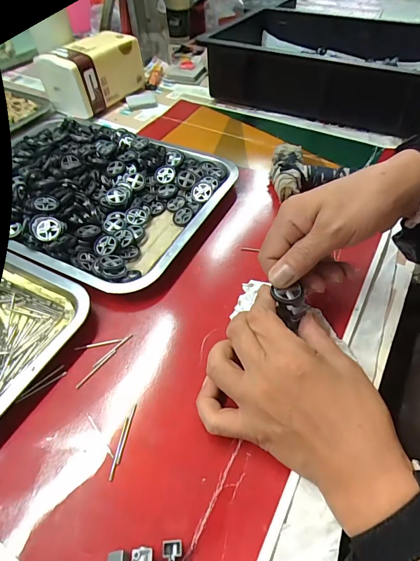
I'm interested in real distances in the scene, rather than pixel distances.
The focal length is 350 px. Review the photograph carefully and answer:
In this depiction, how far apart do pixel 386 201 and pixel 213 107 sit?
436mm

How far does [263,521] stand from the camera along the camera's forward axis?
0.23 metres

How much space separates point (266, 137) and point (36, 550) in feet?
1.78

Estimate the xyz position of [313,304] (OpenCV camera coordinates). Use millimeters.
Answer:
(101, 23, 340)

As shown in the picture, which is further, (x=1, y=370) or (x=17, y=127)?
(x=17, y=127)

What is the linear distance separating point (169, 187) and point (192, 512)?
356 mm

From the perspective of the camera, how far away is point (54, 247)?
1.198 feet

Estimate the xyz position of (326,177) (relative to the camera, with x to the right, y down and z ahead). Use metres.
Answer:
(0.149, -0.132, 0.445)

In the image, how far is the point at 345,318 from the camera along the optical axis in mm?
331

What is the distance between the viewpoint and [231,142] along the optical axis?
544 mm

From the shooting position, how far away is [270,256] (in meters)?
0.30

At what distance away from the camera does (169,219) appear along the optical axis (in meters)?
0.43

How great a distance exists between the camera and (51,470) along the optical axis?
25.5cm

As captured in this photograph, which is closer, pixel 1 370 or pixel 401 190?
pixel 401 190

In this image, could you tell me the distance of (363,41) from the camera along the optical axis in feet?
2.10

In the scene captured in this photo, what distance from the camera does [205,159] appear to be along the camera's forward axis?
482mm

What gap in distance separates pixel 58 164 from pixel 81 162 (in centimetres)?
2.9

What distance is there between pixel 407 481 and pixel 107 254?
12.58 inches

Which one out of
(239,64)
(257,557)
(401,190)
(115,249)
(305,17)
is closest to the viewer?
(257,557)

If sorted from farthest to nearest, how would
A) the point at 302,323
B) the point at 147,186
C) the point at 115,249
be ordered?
the point at 147,186, the point at 115,249, the point at 302,323

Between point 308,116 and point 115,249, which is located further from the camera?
point 308,116

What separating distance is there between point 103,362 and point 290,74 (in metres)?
0.50

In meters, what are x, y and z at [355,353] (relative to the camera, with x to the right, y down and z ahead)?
(0.131, 0.066, 0.314)
